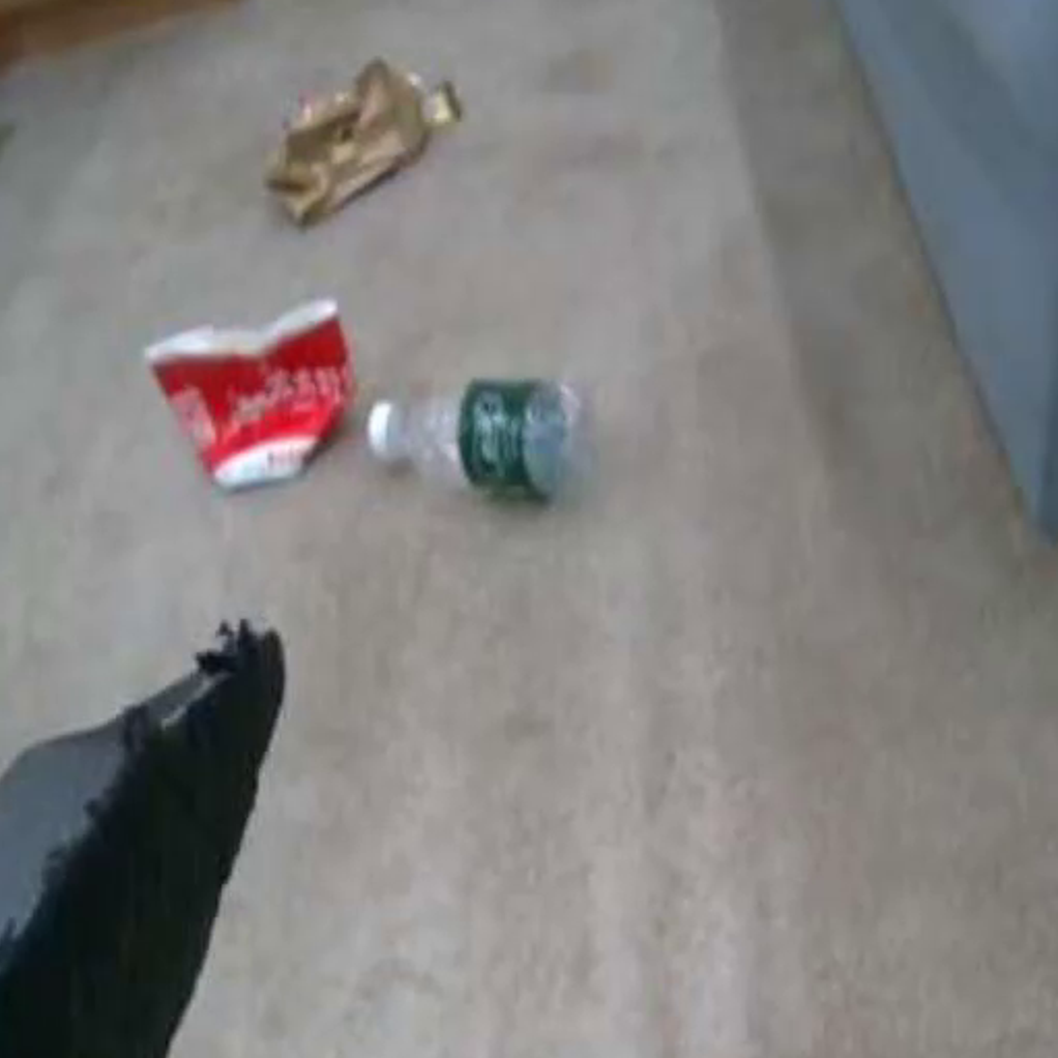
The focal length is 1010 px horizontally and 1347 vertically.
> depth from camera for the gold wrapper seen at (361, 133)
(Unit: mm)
approximately 1039 mm
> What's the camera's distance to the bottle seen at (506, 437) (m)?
approximately 0.677 m
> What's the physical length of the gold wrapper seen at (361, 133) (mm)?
approximately 189 mm
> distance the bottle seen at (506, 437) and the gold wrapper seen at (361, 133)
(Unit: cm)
approximately 50.7 cm
